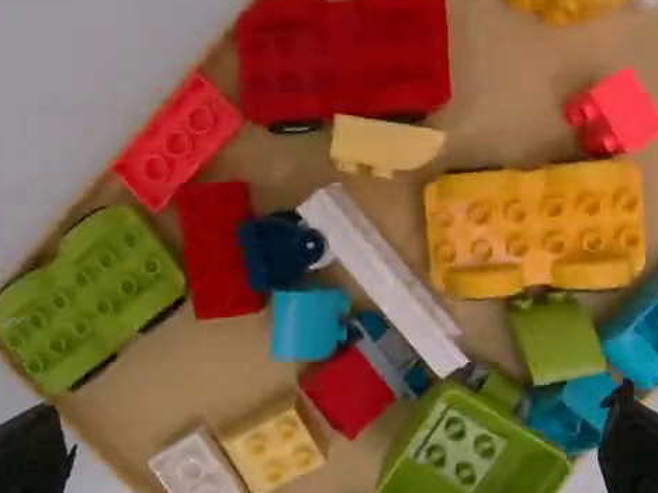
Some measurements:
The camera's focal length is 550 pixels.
in-plane offset from the tool axis to the cream wedge = 0.9 inches to the right, then 0.0 inches up
in-plane offset from the tool axis to the red car = 0.2 inches to the right, then 1.5 inches up
hand lateral shift for the white bar = 0.8 inches to the right
remaining gripper advance to the cream wedge = 6.4 inches
distance from fingertips to the small green block = 7.3 inches
end effector to the red car axial = 7.2 inches
fingertips to the white bar along approach axis = 5.3 inches
